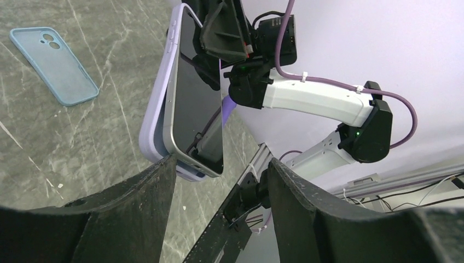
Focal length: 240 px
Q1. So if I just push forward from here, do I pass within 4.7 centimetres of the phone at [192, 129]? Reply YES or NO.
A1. YES

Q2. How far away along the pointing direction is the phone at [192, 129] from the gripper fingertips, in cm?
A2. 2.9

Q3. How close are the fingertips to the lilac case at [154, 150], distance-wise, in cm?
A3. 4.2

